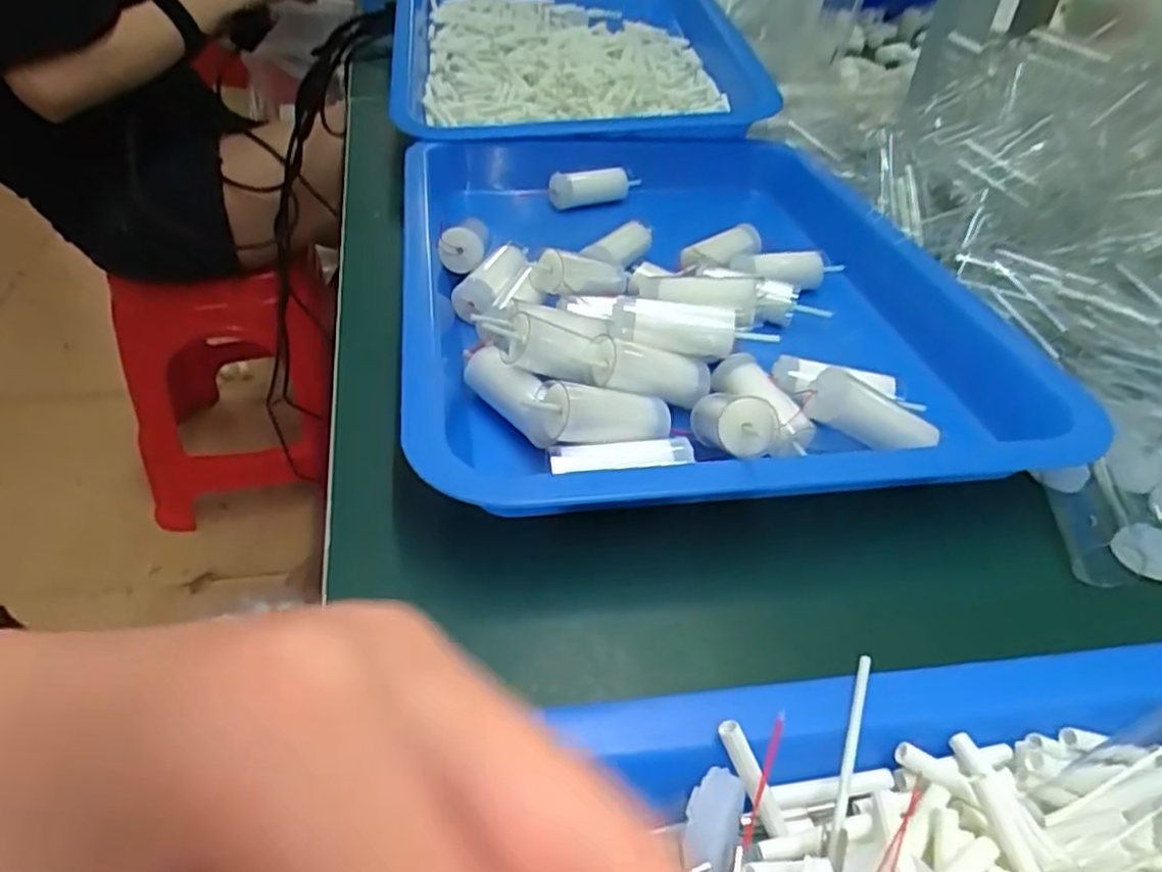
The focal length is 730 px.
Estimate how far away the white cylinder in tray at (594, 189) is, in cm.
46.4
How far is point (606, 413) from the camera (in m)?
0.255
